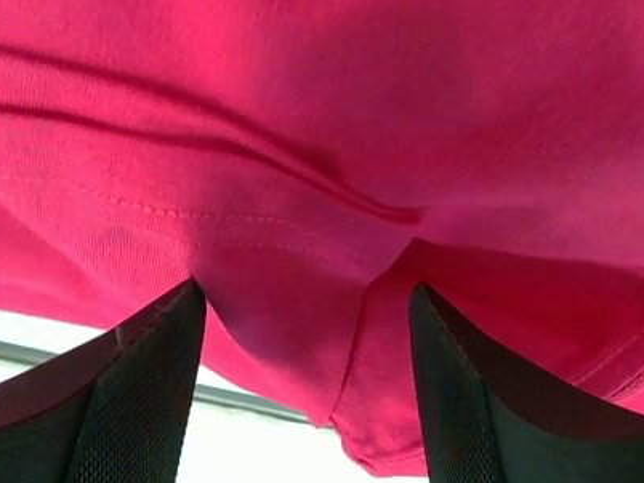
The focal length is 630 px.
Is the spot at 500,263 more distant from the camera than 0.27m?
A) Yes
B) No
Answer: B
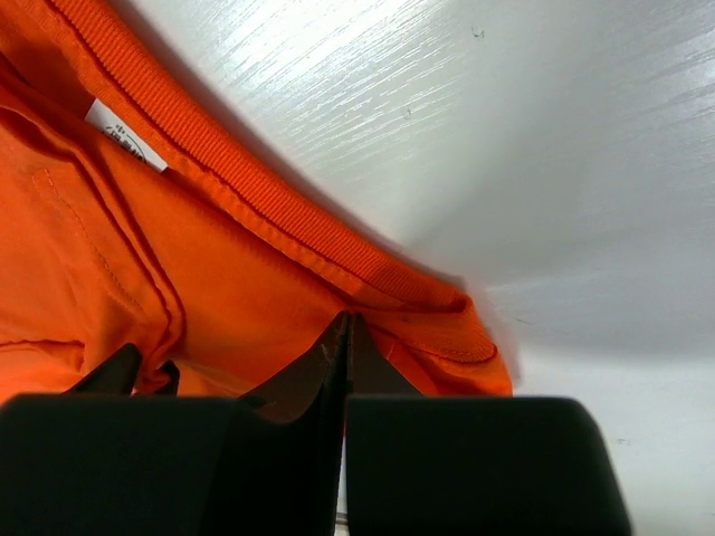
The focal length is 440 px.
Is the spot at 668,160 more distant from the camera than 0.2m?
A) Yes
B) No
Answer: B
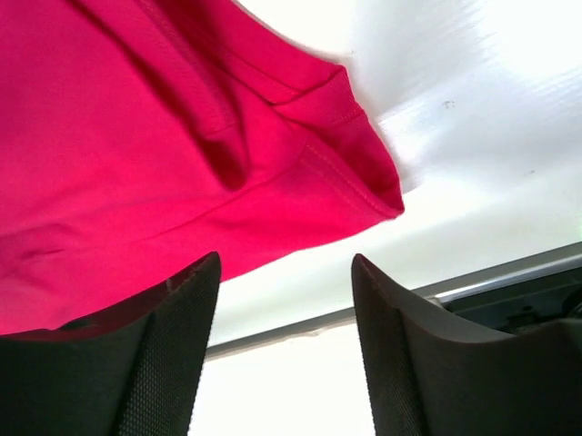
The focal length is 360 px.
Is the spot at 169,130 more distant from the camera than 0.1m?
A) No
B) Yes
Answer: B
